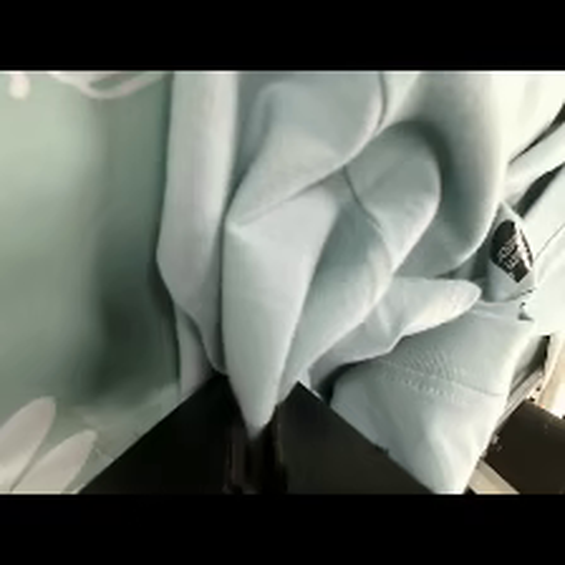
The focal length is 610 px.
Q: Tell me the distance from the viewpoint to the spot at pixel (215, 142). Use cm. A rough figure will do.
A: 12 cm
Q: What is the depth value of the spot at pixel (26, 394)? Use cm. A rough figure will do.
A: 13 cm
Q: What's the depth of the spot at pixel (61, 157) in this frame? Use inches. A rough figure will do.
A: 4 in
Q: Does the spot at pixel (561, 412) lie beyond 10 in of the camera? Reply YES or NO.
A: YES
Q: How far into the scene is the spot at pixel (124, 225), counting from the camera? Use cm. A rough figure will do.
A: 13 cm
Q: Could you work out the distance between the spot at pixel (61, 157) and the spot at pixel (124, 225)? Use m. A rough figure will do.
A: 0.02 m
